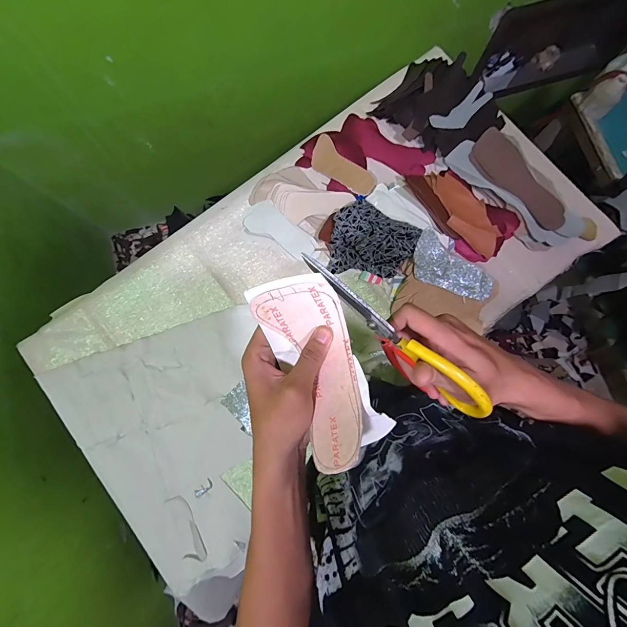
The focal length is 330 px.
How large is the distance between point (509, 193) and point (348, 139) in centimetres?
38.0

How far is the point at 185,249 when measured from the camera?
0.746 metres

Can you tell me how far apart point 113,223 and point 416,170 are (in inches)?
53.28

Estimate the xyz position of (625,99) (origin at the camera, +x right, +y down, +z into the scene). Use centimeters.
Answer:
(81.9, -56.2, 87.5)

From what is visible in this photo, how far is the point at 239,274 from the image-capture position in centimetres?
74.3

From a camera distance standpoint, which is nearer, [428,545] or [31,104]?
[428,545]

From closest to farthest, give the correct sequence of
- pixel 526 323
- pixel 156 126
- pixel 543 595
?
pixel 543 595
pixel 156 126
pixel 526 323

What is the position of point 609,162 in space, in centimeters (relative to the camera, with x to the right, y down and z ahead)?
(81.8, -41.9, 92.3)

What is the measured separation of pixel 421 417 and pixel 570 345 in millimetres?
1422

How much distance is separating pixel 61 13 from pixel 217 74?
367 millimetres

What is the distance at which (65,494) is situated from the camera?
0.934 meters

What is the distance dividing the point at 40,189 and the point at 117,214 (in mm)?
320

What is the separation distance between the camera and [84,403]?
68.2 centimetres

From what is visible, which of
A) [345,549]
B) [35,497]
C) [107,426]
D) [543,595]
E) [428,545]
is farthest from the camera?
[35,497]

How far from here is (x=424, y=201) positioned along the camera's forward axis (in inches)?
28.27

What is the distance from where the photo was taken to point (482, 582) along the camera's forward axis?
0.680 ft

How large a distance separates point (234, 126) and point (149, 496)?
1140 millimetres

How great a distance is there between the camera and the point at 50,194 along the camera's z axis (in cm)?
119.1

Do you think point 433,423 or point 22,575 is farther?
point 22,575

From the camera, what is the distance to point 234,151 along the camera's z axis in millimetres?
1288

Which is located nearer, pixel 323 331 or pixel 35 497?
pixel 323 331

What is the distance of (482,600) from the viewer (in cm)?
19.9

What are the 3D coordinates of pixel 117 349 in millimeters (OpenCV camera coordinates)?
(-428, 78, 715)
